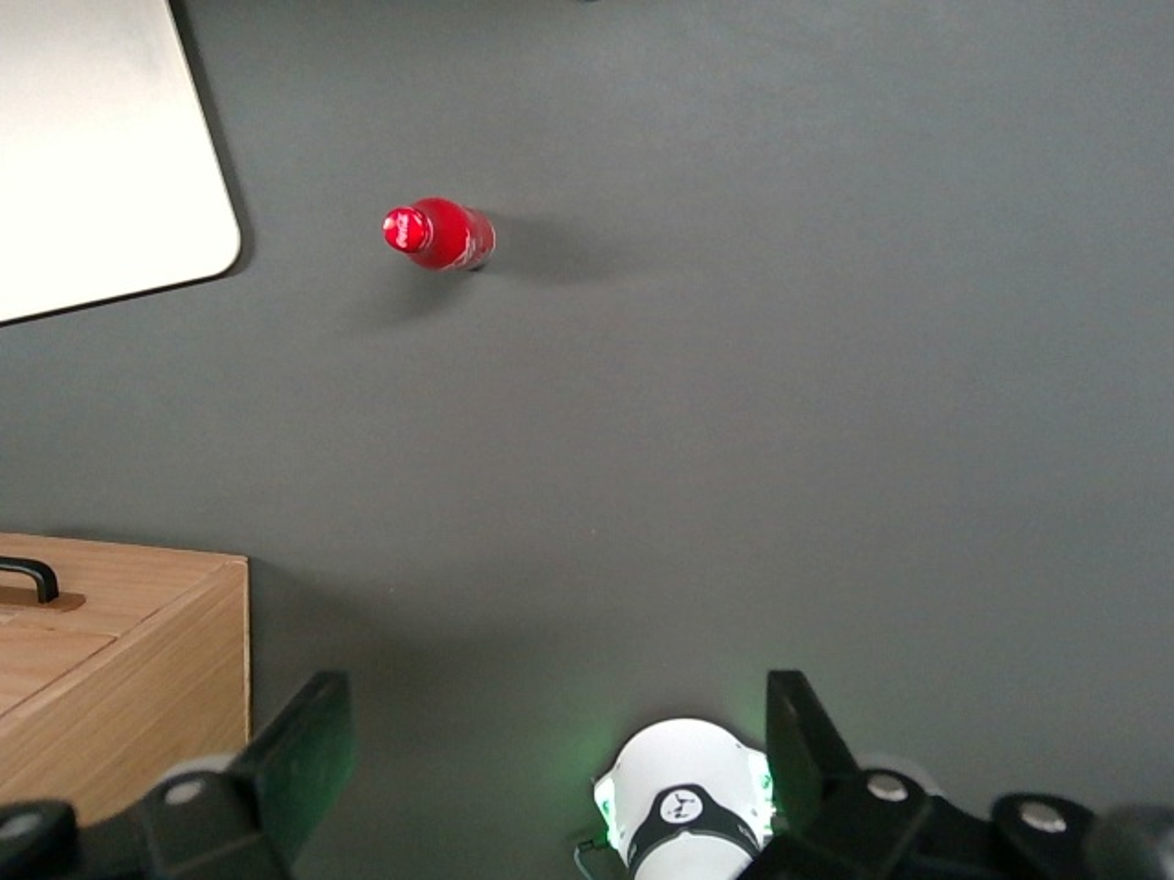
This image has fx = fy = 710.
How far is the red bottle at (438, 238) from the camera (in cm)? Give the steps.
Real span ≈ 5.3 cm
Opposite edges: (438, 198), (438, 270)
Span in pixels = 270 − 198 = 72 px
Depth = focal length × real span ÷ span in pixels = 710 × 5.3 ÷ 72 = 52.3 cm
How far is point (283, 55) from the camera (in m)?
0.596
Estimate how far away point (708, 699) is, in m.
0.728
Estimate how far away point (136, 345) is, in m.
0.650
